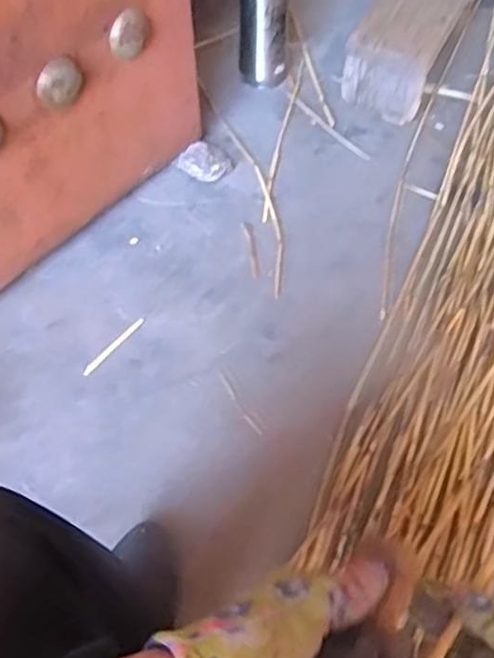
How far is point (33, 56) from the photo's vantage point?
30.72 inches

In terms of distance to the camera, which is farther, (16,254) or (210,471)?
(16,254)

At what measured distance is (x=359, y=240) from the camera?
1029 mm

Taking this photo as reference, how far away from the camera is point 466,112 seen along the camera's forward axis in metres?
1.138

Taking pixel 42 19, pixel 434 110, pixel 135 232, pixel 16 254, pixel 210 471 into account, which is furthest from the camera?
pixel 434 110

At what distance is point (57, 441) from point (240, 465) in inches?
9.03

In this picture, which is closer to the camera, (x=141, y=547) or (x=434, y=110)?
(x=141, y=547)

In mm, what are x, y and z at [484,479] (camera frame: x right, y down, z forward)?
(281, 178, 819)

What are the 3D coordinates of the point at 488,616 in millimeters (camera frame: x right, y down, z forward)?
(144, 171, 413)

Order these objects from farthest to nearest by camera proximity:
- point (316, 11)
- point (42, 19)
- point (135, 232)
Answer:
point (316, 11) > point (135, 232) > point (42, 19)

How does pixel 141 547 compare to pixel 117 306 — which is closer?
pixel 141 547

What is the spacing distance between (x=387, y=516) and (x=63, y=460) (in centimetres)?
39.7

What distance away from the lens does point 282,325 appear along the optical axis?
96.6 centimetres

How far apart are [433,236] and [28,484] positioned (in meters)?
0.644

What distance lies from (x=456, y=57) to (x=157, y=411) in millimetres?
854

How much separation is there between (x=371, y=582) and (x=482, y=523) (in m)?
0.493

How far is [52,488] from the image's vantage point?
0.859 metres

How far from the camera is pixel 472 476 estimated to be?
0.819 metres

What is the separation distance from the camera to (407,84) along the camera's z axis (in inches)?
44.46

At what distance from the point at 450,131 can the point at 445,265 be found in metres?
0.310

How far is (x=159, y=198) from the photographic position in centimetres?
109.5

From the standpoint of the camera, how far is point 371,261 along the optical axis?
1.003 m

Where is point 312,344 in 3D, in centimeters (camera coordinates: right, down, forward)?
(9.0, 2.1, 95.1)
